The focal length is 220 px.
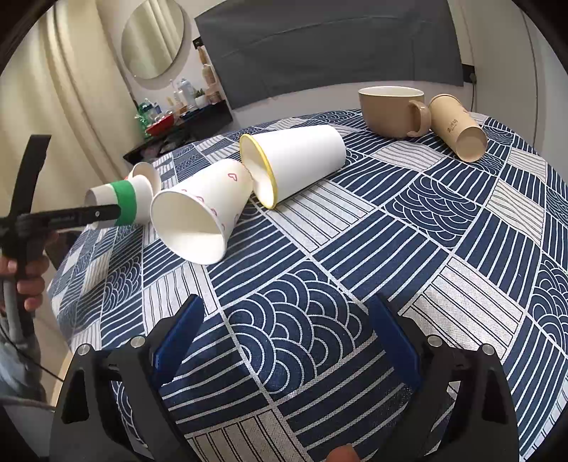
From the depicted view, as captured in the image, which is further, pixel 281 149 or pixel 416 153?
pixel 416 153

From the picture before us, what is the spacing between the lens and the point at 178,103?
100.0cm

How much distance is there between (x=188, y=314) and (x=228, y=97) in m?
1.18

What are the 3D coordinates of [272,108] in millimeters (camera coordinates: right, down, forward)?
(-46, -629, 945)

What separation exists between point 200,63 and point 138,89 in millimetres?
560

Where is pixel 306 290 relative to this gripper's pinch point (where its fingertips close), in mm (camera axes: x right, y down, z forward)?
(15, -2, 9)

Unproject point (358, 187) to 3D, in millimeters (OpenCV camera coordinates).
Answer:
(74, -47, 199)

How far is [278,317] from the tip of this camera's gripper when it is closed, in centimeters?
1.4

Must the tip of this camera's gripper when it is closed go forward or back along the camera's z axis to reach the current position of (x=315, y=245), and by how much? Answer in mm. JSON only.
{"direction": "forward", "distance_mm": 35}

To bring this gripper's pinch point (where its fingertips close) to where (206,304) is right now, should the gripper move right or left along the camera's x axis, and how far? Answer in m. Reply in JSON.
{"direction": "left", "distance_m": 0.058}

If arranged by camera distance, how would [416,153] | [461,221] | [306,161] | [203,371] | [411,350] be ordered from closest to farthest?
[411,350] → [203,371] → [461,221] → [306,161] → [416,153]

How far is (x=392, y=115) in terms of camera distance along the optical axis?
226 millimetres

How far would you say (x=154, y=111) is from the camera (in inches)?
40.22

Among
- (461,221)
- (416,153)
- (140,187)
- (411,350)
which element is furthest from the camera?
(140,187)

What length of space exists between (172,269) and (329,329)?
15.7 cm

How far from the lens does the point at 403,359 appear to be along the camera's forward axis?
0.218ft

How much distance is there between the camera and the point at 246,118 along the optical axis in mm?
1025

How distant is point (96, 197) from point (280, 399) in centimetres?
27.7

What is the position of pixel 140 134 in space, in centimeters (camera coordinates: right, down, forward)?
(-94.1, -67.2, 110.5)

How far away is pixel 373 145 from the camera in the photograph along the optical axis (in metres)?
0.26

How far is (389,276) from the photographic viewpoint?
0.413ft

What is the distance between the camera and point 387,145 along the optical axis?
25.0 cm

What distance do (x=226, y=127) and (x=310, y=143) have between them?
1.02 metres

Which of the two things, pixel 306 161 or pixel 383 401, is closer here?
pixel 383 401

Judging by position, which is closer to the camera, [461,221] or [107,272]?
[461,221]

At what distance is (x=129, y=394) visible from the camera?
0.129ft

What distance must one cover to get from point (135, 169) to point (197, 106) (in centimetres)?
90.6
